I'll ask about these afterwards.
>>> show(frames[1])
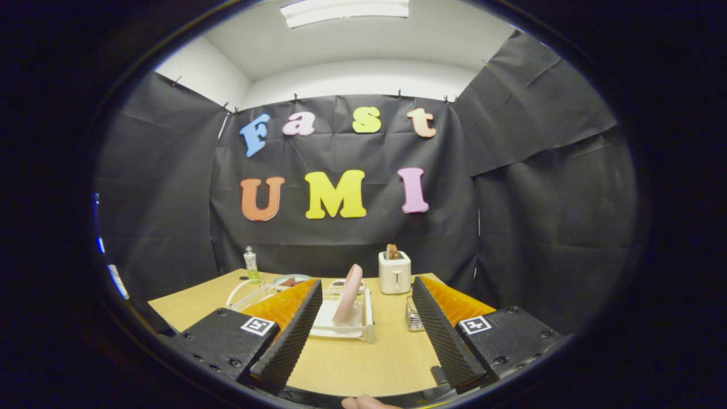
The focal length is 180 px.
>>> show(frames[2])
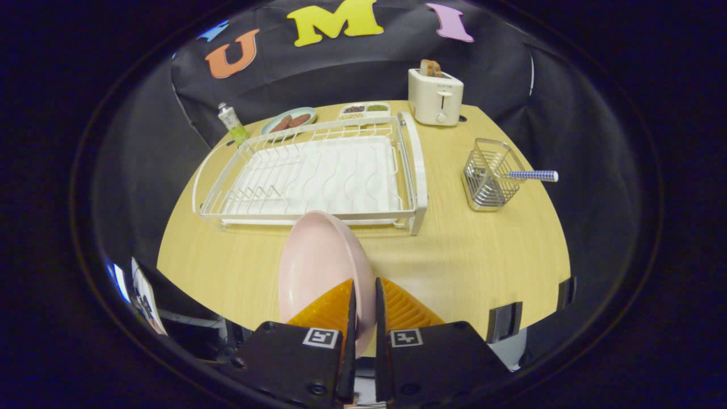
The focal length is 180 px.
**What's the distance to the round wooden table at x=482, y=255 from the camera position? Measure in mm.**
225 mm.

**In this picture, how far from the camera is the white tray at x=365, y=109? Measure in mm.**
521 mm.

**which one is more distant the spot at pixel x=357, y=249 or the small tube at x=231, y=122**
The small tube at x=231, y=122.

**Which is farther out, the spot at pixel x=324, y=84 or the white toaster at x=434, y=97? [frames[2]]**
The spot at pixel x=324, y=84.

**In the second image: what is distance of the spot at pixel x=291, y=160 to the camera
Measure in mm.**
378 mm.

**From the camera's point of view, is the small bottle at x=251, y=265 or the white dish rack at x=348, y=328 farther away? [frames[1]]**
The small bottle.

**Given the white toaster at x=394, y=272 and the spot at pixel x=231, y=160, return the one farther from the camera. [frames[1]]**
The spot at pixel x=231, y=160.

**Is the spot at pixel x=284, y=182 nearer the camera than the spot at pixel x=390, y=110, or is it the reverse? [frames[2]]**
The spot at pixel x=284, y=182.

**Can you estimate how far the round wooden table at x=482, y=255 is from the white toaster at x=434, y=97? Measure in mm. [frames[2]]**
409 mm.

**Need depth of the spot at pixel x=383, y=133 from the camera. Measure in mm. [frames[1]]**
1119 mm.

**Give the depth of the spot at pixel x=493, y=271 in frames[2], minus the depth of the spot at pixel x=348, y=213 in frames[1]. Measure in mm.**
-837 mm.

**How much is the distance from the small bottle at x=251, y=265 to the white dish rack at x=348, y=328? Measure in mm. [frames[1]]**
623 mm.

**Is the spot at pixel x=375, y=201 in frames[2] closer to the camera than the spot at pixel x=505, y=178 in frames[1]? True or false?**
True.

